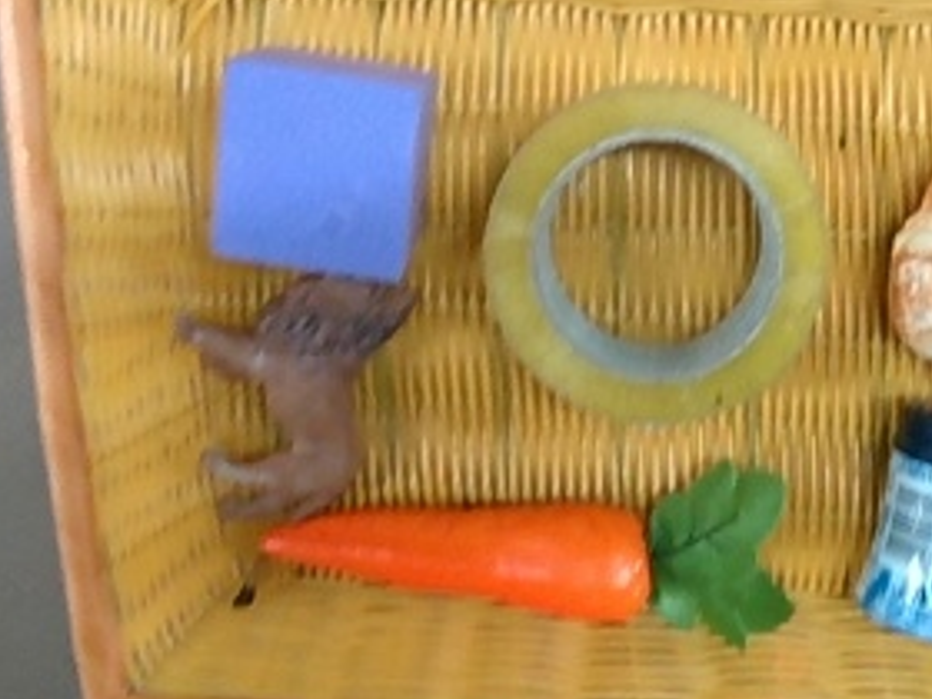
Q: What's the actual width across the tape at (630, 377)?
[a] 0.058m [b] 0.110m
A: [b]
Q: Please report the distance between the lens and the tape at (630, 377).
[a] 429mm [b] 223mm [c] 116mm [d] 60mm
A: [a]
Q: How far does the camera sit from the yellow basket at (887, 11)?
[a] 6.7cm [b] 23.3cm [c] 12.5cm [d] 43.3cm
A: [d]
